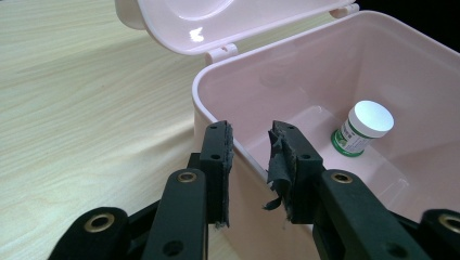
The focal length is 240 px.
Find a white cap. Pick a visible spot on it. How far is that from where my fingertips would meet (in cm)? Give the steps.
Where the fingertips would meet: at (250, 145), depth ≈ 11.4 cm
White cap: at (369, 116), depth ≈ 23.7 cm
Forward = object depth − fingertip depth = 23.7 − 11.4 = 12.3 cm
Right of the fingertips ≈ 13.1 cm
Down from the fingertips ≈ -2.1 cm
Total distance = √(forward² + right² + down²) = √(12.3² + 13.1² + (-2.1)²) = 18.1 cm
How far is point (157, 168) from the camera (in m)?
0.229
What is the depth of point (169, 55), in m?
0.335
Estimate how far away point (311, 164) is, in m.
0.074
